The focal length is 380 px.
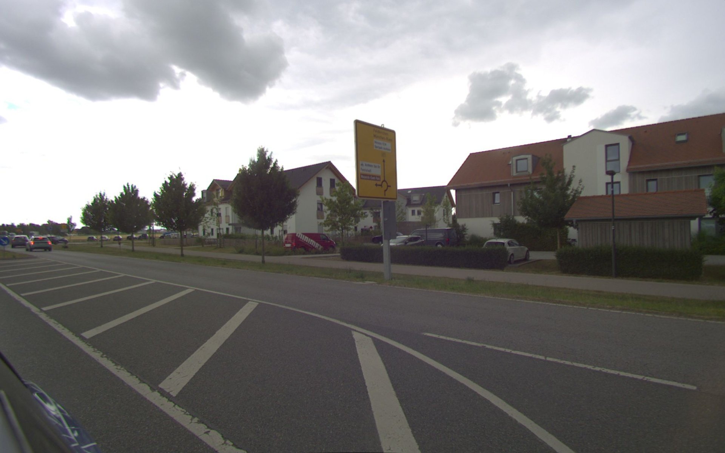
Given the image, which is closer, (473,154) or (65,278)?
(65,278)

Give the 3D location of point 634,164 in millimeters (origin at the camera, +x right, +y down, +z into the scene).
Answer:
(20573, -4395, 27877)

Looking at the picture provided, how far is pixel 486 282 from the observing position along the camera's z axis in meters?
14.4

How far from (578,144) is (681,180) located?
7.12 m

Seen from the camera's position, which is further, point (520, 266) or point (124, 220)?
point (124, 220)

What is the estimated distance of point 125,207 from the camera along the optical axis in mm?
38545

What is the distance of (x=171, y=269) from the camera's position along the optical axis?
17.1m

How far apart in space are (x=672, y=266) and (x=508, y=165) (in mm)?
22979

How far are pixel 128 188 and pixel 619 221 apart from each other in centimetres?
4246

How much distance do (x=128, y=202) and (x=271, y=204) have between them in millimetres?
24604

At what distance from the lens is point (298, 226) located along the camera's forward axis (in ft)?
144

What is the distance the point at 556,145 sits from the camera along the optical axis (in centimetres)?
3544

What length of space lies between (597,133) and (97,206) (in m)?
54.3

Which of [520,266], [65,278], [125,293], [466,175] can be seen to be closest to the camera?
[125,293]

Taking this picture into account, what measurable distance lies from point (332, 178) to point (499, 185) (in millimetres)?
21582

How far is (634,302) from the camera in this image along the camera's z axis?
9.29m

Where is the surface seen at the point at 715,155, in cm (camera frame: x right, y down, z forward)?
(2378, -451, 2498)

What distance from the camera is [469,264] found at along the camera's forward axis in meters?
20.0

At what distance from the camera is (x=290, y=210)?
23058 millimetres

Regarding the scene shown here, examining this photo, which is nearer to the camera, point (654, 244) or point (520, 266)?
point (654, 244)

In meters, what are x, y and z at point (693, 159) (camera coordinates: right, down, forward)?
(22.92, -4.40, 25.69)

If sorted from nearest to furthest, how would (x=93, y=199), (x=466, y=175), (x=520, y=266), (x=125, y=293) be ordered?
(x=125, y=293)
(x=520, y=266)
(x=466, y=175)
(x=93, y=199)

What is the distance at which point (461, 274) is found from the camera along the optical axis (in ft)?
58.0
